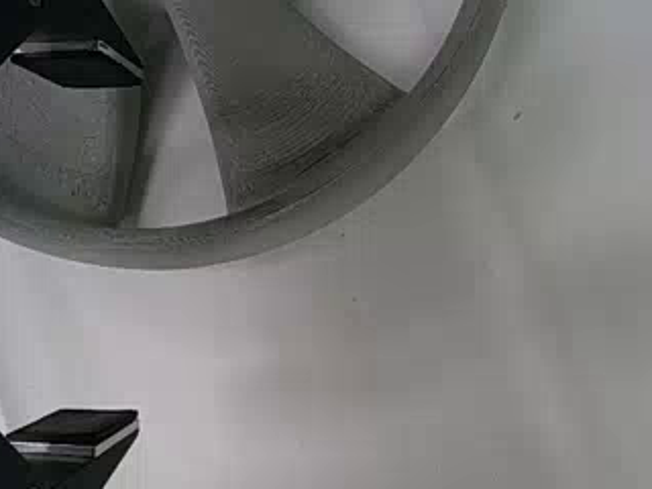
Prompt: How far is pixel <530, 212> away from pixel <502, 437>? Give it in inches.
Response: 3.9 inches or so.

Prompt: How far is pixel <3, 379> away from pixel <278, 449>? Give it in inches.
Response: 5.4 inches or so.

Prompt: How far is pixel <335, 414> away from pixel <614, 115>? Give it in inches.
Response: 7.2 inches or so.

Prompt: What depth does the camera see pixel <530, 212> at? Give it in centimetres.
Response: The depth is 18.9 centimetres.

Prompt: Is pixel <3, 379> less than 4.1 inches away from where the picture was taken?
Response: No

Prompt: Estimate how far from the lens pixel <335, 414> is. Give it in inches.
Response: About 7.8 inches.

